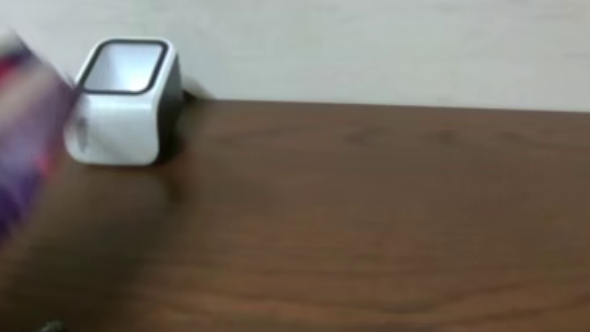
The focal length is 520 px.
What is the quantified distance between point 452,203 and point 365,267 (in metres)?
0.111

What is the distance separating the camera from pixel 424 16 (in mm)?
546

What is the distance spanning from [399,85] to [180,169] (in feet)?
0.868

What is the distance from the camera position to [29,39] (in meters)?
0.616

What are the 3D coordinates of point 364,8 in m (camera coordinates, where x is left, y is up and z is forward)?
(-0.075, 0.166, 0.550)

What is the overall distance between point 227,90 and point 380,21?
0.193 m

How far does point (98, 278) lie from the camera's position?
35.4cm

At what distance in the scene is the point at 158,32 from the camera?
592 mm

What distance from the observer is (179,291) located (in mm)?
340

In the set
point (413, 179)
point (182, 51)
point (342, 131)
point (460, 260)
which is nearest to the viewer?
point (460, 260)

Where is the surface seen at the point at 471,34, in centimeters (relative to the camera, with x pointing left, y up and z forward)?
(-19.0, 14.1, 54.8)

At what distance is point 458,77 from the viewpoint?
571 millimetres

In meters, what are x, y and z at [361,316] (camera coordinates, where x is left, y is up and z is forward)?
(-0.041, -0.092, 0.312)

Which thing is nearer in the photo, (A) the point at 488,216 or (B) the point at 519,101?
(A) the point at 488,216

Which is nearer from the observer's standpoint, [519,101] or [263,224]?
[263,224]

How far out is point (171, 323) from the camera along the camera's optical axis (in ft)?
1.037

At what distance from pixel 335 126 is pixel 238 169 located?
128mm

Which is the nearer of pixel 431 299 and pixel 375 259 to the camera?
pixel 431 299

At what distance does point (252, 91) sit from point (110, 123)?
19.2cm

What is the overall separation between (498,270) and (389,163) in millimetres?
161

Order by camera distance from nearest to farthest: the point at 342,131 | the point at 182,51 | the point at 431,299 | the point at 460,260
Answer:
the point at 431,299
the point at 460,260
the point at 342,131
the point at 182,51

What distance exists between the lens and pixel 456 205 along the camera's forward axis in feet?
1.361

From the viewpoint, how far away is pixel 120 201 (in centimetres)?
43.4
